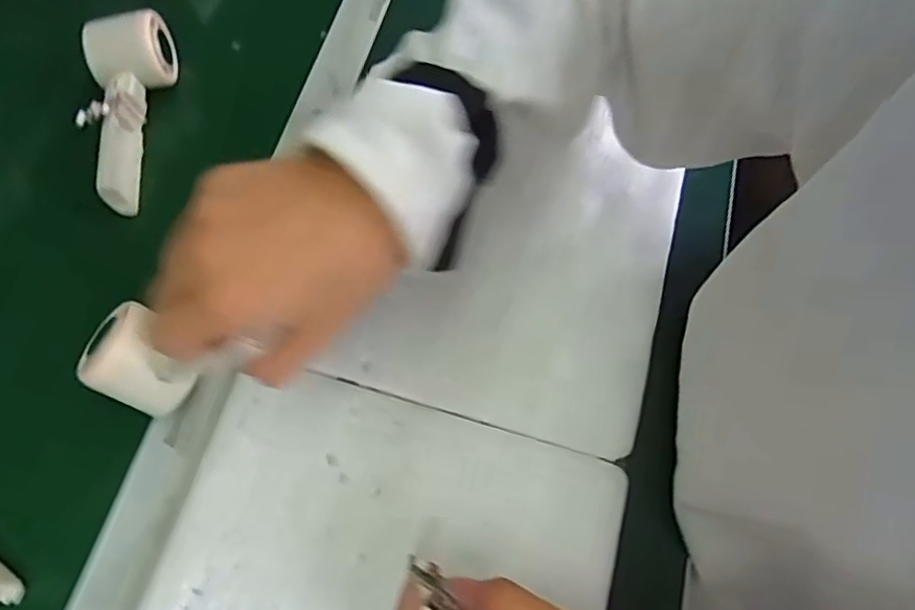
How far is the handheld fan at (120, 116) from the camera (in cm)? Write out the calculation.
Opposite edges: (135, 10), (121, 216)
True span ≈ 16.2 cm
Span in pixels = sqrt((135 - 121)^2 + (216 - 10)^2) = 206 px
Focal length ≈ 610 px
Distance = focal length * true span / span in pixels = 610 * 16.2 / 206 = 48.0 cm
